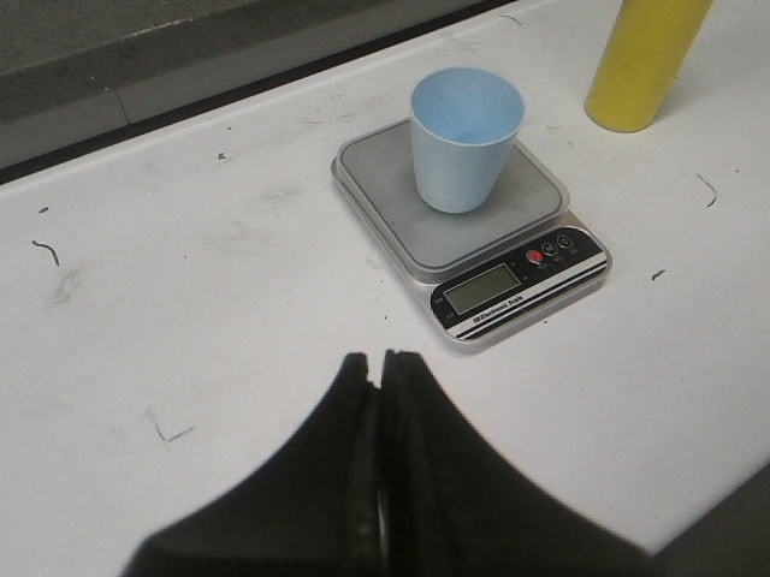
If someone slid the scale at pixel x=487, y=271 over to the cup, would it travel up or down in the frame?

Up

Is the cup narrow enough to grasp if the fingers open to 200 mm?

Yes

